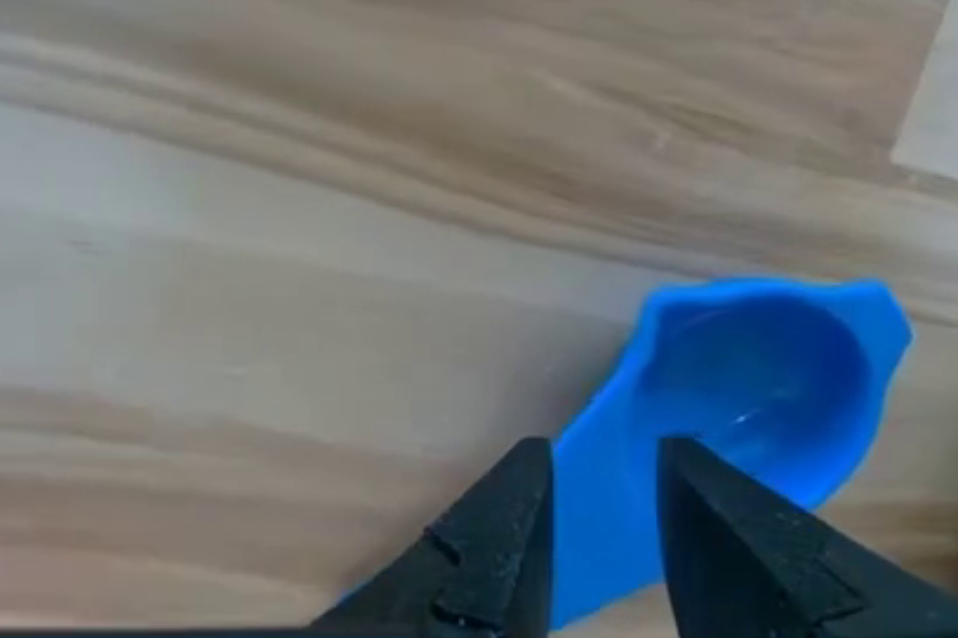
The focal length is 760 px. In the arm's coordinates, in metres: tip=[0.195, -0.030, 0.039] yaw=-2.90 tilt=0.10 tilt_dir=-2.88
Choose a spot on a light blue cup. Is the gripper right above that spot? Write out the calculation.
Light blue cup: pixel (763, 356)
Spot straight below the gripper: (560, 332)
Gap right in the image: about 0.038 m
Gap up in the image: about 0.000 m
Image right, in the arm's axes = (cos(yaw), sin(yaw)) = (cos(-2.90), sin(-2.90)) = (-0.971, -0.239)
Image up, in the arm's axes = (-sin(yaw), cos(yaw)) = (0.239, -0.971)
Move = gap right * image right + gap up * image up = 0.038 * (-0.971, -0.239) + 0.000 * (0.239, -0.971) = (-0.037, -0.009) m
Goal = tip + move = (0.195, -0.030) + (-0.037, -0.009) = (0.158, -0.039) m
Distance to move = sqrt((-0.037)^2 + (-0.009)^2) = 0.038 m
Lined up (within 0.02 m)? 0.038 >= 0.02, so no
